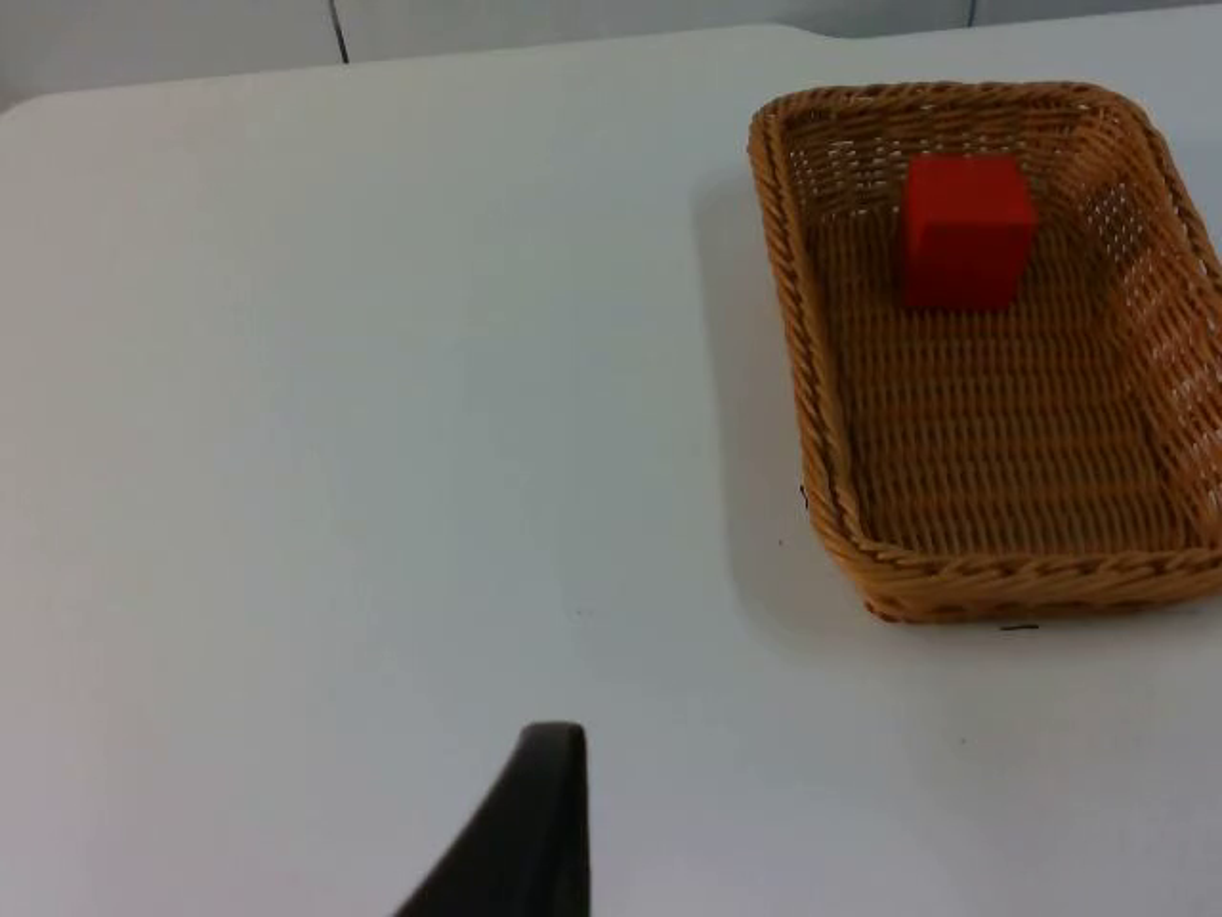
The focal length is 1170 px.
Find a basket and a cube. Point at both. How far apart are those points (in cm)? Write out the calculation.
Basket: at (1016, 463), depth: about 48.8 cm
Cube: at (965, 214), depth: about 50.7 cm
Difference in the image plane: about 10.8 cm
Depth difference = 50.7 - 48.8 = 1.9 cm
Distance = sqrt(difference in the image plane^2 + depth difference^2) = sqrt(10.8^2 + 1.9^2) = 11.0 cm
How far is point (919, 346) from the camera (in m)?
0.533
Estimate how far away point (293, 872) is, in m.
0.403
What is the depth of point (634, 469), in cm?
51.3
